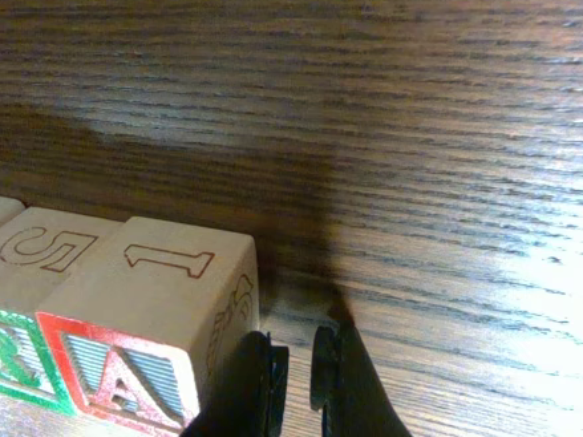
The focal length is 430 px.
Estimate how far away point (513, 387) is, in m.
0.09
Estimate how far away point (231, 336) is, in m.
0.08
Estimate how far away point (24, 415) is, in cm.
17.9
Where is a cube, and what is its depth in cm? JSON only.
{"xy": [150, 315], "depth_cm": 7.3}
